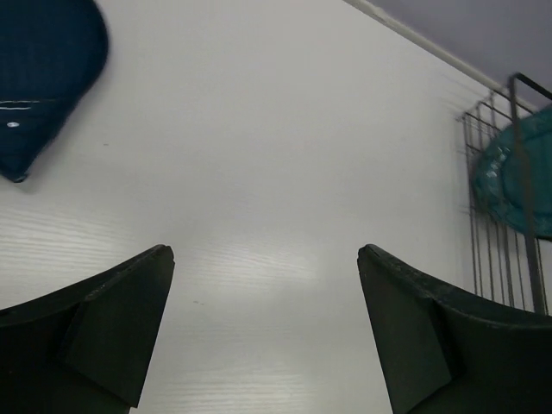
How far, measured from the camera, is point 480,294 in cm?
53.0

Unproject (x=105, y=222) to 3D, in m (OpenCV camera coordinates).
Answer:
(-0.149, 0.009, 0.290)

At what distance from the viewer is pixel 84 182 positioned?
0.287 meters

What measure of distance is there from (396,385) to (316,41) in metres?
0.453

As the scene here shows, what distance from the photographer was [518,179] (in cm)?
50.4

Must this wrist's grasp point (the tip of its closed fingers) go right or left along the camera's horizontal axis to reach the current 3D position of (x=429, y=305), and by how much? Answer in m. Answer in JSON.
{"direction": "right", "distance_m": 0.043}

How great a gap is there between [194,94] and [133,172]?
108 millimetres

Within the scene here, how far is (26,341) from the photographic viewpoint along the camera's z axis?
0.063 metres

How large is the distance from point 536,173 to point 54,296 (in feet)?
2.036

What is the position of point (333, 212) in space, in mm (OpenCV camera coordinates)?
(67, 1, 414)

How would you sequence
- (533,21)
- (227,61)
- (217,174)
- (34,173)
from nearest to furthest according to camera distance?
(34,173), (217,174), (227,61), (533,21)

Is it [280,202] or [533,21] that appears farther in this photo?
[533,21]

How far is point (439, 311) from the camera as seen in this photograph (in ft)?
0.256

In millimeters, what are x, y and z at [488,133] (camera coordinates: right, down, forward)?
(399, -149, 634)

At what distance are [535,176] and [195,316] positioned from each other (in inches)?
20.79

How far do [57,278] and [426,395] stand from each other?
28.0 centimetres

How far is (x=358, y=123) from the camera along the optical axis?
1.526ft

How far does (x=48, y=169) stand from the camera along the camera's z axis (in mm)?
276

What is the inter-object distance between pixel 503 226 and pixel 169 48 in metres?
0.604

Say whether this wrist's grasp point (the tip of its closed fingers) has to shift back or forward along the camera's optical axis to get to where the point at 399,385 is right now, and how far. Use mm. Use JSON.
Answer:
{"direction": "back", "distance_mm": 47}

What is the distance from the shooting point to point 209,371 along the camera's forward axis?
0.310 metres

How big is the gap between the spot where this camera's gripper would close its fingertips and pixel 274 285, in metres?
0.218

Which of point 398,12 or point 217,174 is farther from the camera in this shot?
point 398,12

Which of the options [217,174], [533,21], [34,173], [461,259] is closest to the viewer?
[34,173]

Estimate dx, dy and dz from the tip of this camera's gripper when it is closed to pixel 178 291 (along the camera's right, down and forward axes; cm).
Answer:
(-8.6, 5.7, 16.0)

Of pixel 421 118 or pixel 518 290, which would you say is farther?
pixel 518 290

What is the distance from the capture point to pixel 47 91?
0.274m
